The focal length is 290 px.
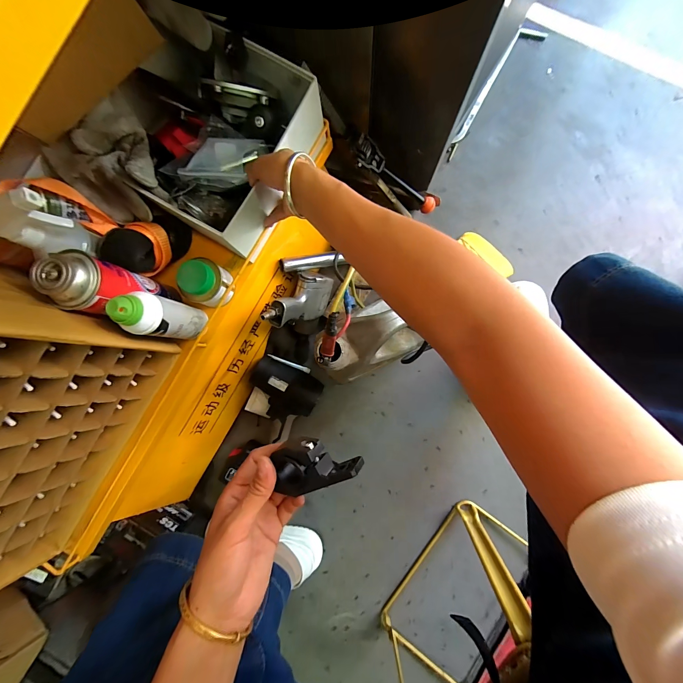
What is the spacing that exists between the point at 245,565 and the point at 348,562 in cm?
58.6

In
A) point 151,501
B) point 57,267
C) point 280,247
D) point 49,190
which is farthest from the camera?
point 151,501

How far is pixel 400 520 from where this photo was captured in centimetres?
68.1

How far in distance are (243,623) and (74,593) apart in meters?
0.62

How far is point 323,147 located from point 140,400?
1.644 ft

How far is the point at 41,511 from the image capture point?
393mm

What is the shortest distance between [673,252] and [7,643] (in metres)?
1.45

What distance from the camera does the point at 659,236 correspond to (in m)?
0.68

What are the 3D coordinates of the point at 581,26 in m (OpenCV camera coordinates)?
(0.593, -0.777, 0.720)

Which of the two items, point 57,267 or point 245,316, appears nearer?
point 57,267

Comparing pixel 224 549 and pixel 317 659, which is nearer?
pixel 224 549

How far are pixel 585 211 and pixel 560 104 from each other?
27.2cm

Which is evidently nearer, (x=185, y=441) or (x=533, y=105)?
(x=185, y=441)

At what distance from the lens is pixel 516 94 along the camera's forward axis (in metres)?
0.71

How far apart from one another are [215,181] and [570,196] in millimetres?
796

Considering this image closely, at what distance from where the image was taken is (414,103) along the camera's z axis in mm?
529

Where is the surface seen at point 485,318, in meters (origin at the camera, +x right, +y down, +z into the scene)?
(0.087, -0.014, 0.177)

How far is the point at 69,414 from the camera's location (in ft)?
1.17

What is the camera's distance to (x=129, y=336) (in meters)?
0.37

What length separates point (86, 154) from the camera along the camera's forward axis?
0.37 metres

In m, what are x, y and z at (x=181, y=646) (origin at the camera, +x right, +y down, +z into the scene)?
(-0.106, 0.203, 0.194)

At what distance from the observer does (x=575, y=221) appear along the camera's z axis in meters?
0.70

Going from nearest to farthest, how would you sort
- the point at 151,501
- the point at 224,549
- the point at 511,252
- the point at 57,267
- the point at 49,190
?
1. the point at 224,549
2. the point at 57,267
3. the point at 49,190
4. the point at 151,501
5. the point at 511,252
